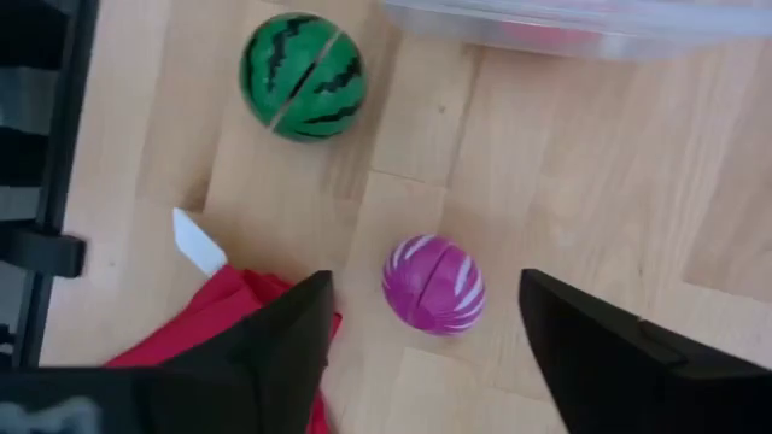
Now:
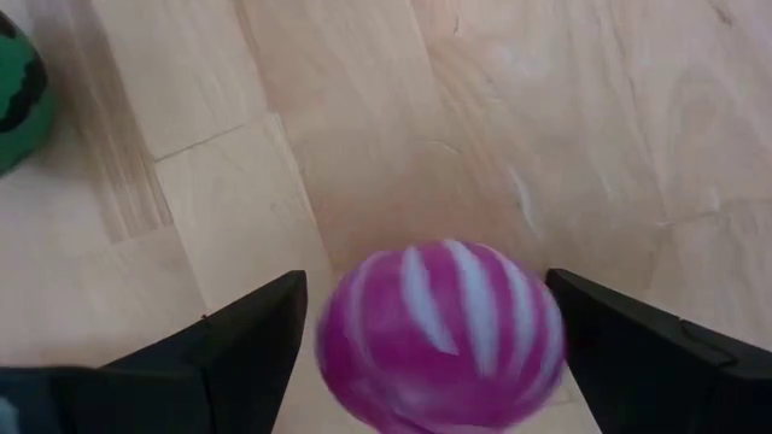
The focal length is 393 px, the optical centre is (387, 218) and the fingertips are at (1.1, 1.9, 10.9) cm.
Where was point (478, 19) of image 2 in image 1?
[558, 209]
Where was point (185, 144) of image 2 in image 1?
[393, 171]
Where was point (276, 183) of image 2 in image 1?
[426, 218]
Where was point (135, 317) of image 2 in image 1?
[304, 235]
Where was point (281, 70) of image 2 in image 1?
[462, 172]
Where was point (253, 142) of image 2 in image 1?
[426, 194]
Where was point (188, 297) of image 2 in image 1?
[342, 241]
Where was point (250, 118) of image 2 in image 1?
[432, 182]
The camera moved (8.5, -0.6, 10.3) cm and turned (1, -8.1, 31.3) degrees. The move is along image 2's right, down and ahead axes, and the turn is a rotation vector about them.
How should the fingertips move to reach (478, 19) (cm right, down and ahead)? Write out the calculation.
Match in image 1: (558, 209)
Lens distortion: small
Without the rotation = (558, 209) rotated by (-1, 8.1, -31.3) degrees = (595, 106)
Shift in x = 595 - 478 = 117 px
Pixels from centre = 595 - 387 = 208 px
Depth = (focal length · move right - pixels from centre · move ahead) / shift = (393 · 8.5 - 208 · 10.3) / 117 = (3340.5 - 2142.4) / 117 = 1198.1 / 117 = 10.2 cm
Right of the camera = (x - centre x) · depth / focal length = (478 - 387) · 10.2 / 393 = 2.4 cm
Down from the camera = (y - centre y) · depth / focal length = (19 - 218) · 10.2 / 393 = -5.2 cm
From the fingertips = (right, down, depth) - fingertips = (2.4, -5.2, 10.2) - (1.1, 1.9, 10.9) = (1.3, -7.1, -0.7) cm
Is that point where the fingertips would close? no
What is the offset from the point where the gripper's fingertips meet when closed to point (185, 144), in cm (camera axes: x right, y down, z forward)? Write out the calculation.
Match in image 1: (393, 171)
Lens distortion: small
Without the rotation = (393, 171) rotated by (-1, 8.1, -31.3) degrees = (422, 166)
Shift in x = 422 - 185 = 237 px
Pixels from centre = 422 - 387 = 35 px
Depth = (focal length · move right - pixels from centre · move ahead) / shift = (393 · 8.5 - 35 · 10.3) / 237 = (3340.5 - 360.5) / 237 = 2980 / 237 = 12.6 cm
Right of the camera = (x - centre x) · depth / focal length = (185 - 387) · 12.6 / 393 = -6.5 cm
Down from the camera = (y - centre y) · depth / focal length = (144 - 218) · 12.6 / 393 = -2.4 cm
From the fingertips = (right, down, depth) - fingertips = (-6.5, -2.4, 12.6) - (1.1, 1.9, 10.9) = (-7.6, -4.3, 1.7) cm
Is that point where the fingertips would close? no
